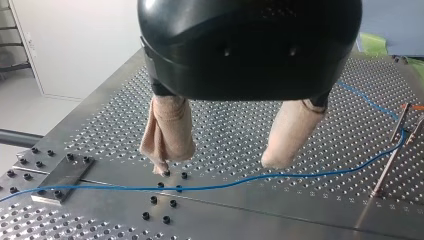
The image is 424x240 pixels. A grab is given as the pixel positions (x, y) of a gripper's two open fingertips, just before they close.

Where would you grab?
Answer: [[384, 149], [405, 158]]

